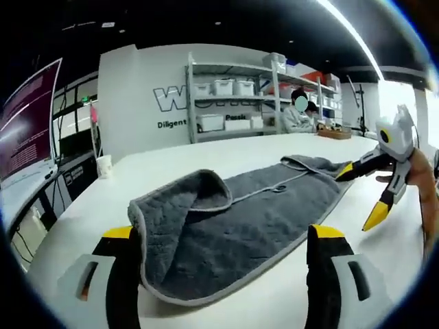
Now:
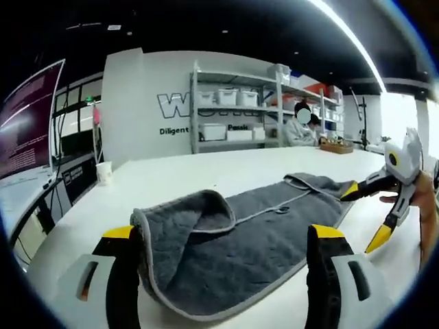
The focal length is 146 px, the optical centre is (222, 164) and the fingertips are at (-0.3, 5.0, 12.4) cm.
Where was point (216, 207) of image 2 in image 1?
[213, 187]
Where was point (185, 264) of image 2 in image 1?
[183, 242]
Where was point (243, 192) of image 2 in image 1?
[241, 173]
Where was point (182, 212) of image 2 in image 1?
[179, 195]
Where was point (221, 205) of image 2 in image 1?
[217, 184]
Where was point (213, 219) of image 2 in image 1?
[210, 199]
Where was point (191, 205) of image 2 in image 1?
[187, 186]
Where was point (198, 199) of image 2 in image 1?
[194, 179]
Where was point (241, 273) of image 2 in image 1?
[238, 249]
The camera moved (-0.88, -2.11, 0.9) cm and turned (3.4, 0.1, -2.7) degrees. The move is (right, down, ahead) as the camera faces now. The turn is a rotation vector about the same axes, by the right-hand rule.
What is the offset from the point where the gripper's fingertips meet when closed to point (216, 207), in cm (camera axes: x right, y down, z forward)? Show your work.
Match in image 1: (213, 187)
Lens distortion: too large to triangulate
Depth by eye ≈ 25.9 cm
Right of the camera ≈ -1.1 cm
Down from the camera ≈ 7.9 cm
From the fingertips = (right, down, depth) - fingertips = (-1.1, 7.9, 25.9) - (-0.3, 5.0, 12.4) = (-0.8, 2.9, 13.5) cm
Between the fingers? no
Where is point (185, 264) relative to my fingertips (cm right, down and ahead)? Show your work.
Match in image 1: (183, 242)
Lens distortion: too large to triangulate
Depth by eye ≈ 16.0 cm
Right of the camera ≈ -5.0 cm
Down from the camera ≈ 13.8 cm
From the fingertips = (right, down, depth) - fingertips = (-5.0, 13.8, 16.0) - (-0.3, 5.0, 12.4) = (-4.7, 8.8, 3.6) cm
Between the fingers? no
